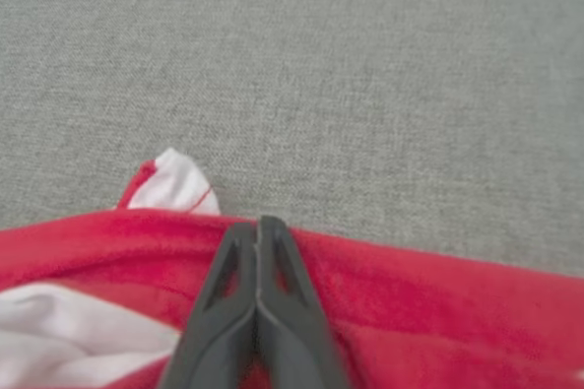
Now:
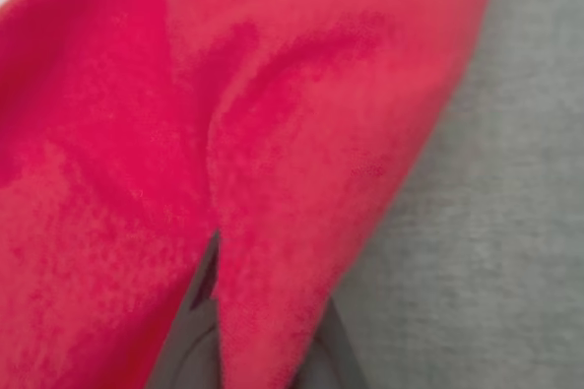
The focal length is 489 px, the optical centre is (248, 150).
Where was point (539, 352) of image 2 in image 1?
out of view
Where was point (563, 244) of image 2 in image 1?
out of view
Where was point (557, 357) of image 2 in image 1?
out of view
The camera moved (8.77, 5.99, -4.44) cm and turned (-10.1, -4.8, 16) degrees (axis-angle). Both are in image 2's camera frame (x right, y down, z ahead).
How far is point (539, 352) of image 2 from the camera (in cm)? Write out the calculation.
Same point in image 1: out of view, so can't triangulate
Estimated depth ≈ 8.5 cm
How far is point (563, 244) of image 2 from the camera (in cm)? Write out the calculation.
Same point in image 1: out of view, so can't triangulate
Estimated depth ≈ 8.9 cm
